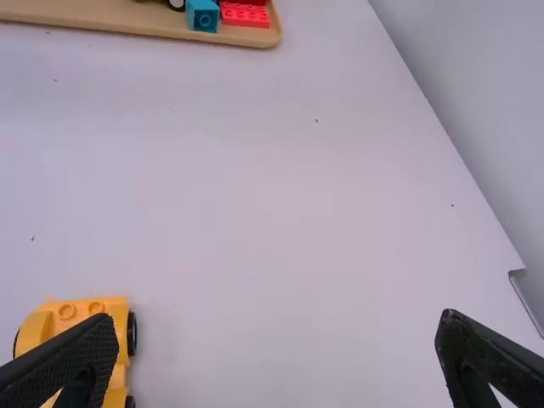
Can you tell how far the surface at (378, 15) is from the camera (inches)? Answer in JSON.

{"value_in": 23.0}

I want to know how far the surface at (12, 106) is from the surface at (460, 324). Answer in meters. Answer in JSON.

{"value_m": 0.365}

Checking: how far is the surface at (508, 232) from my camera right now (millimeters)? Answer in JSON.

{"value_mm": 377}

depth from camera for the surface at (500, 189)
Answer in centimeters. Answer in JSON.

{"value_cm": 38.5}

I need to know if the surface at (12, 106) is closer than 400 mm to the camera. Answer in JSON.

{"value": true}

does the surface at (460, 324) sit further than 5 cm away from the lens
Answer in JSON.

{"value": true}

